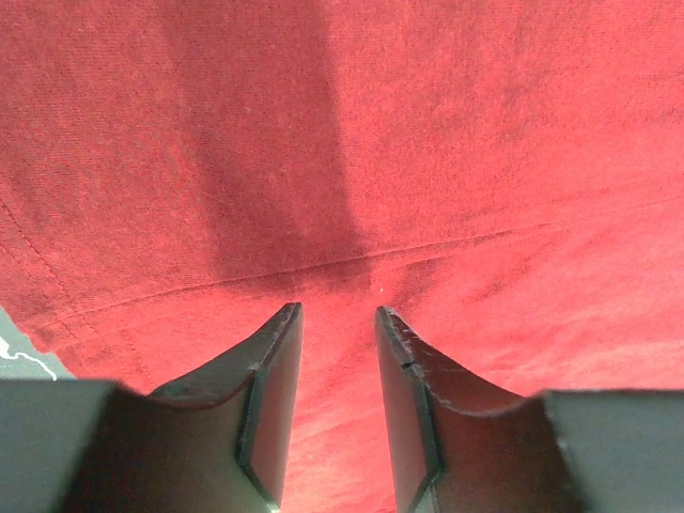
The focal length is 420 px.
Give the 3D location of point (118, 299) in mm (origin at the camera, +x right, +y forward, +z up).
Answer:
(-81, 148, -14)

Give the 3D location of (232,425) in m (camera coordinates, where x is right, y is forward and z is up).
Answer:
(-0.017, 0.062, -0.025)

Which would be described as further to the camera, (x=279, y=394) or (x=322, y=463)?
(x=322, y=463)

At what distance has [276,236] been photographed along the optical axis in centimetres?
14.2

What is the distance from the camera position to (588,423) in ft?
0.106

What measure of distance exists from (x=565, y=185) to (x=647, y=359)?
0.135 m

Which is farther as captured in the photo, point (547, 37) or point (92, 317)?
point (92, 317)

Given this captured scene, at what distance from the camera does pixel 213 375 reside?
0.271 feet

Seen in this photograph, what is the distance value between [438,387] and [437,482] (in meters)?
0.018

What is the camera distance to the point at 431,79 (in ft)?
0.389

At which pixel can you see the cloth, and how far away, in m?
(428, 160), 0.133 m

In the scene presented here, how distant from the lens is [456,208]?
145 millimetres

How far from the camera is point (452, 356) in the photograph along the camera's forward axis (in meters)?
0.194

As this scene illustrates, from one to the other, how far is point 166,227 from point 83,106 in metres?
0.041

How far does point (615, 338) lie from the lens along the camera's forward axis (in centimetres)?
20.3

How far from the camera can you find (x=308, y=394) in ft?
0.640

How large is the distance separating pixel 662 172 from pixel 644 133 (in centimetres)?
2.1

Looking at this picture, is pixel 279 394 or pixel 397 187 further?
pixel 397 187
